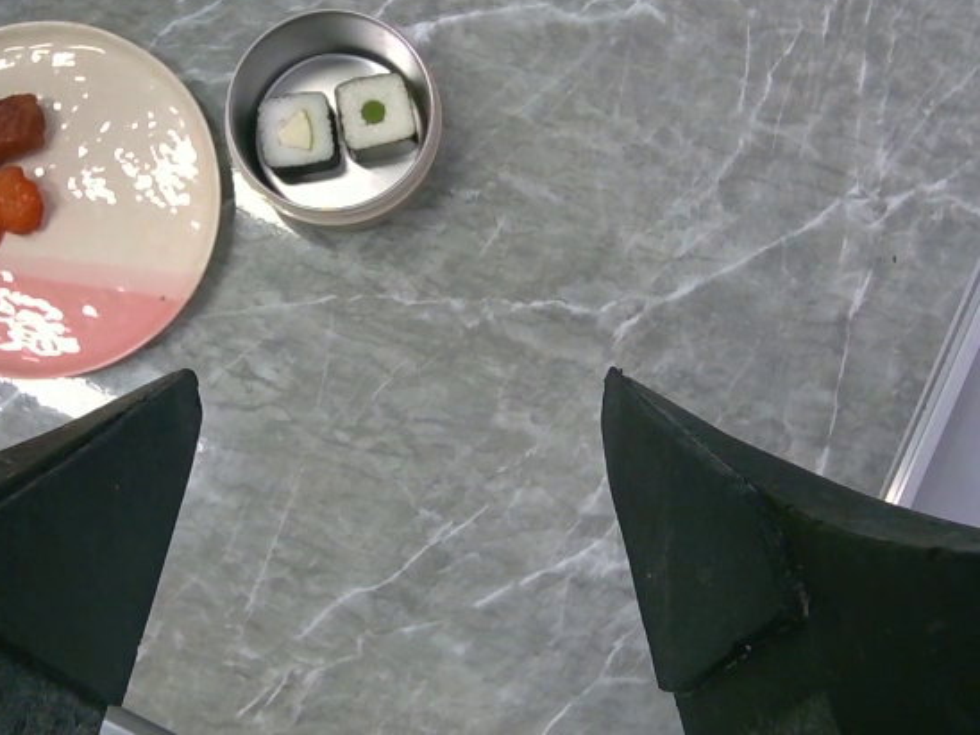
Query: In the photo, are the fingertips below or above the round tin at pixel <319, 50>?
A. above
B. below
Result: B. below
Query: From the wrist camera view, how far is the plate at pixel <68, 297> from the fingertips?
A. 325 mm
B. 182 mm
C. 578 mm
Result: A. 325 mm
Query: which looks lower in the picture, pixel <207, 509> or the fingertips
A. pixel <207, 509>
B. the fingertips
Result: A. pixel <207, 509>
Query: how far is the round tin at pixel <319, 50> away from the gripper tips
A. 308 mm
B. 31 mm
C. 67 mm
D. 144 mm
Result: A. 308 mm
